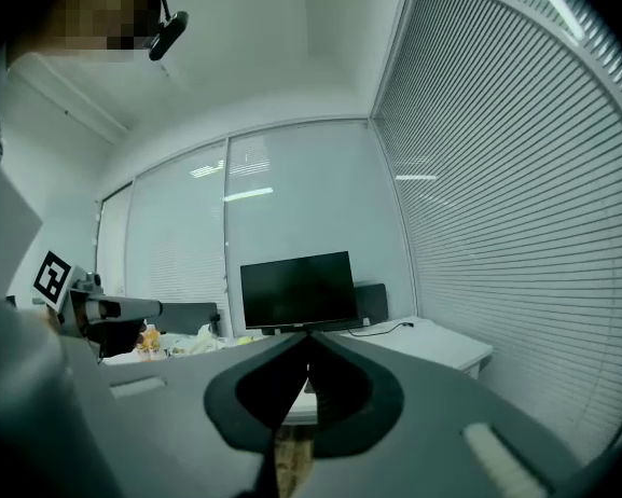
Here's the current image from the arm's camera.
Say the depth of the surface at (x=330, y=230).
(A) 0.999m (B) 2.165m
-> A
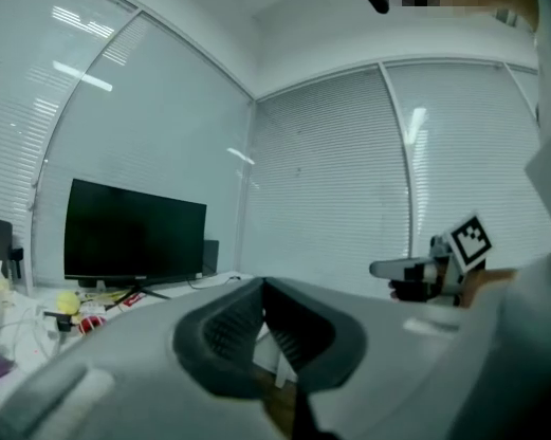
Say the depth of the surface at (x=212, y=195).
(A) 2.775m (B) 1.651m (C) 0.982m
-> C
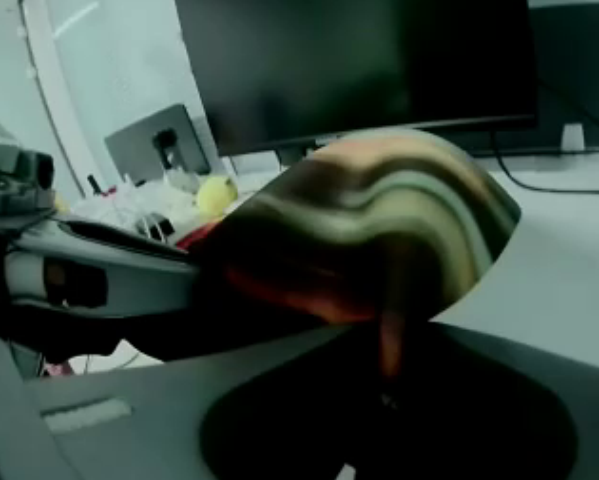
Say the depth of the surface at (x=541, y=21).
(A) 0.468m (B) 0.229m (C) 0.112m
-> B
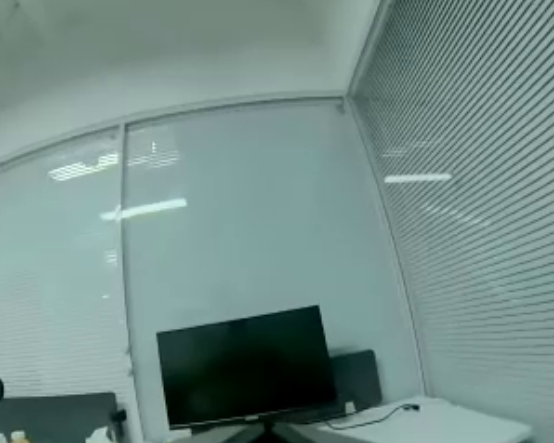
Say the depth of the surface at (x=105, y=358).
(A) 0.451m (B) 0.945m
-> B
